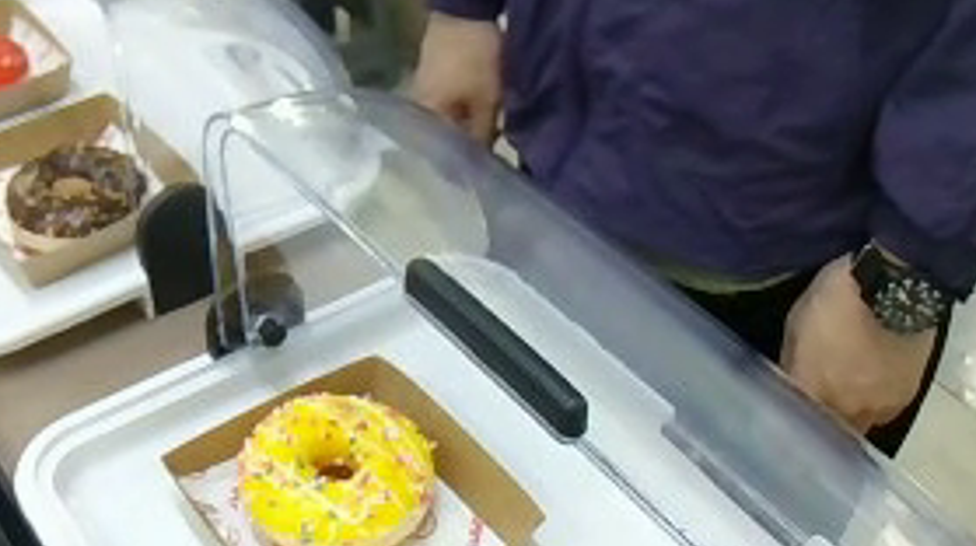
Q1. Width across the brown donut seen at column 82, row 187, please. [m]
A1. Approximately 0.089 meters.

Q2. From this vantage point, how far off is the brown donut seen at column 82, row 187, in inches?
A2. Approximately 30.7 inches.

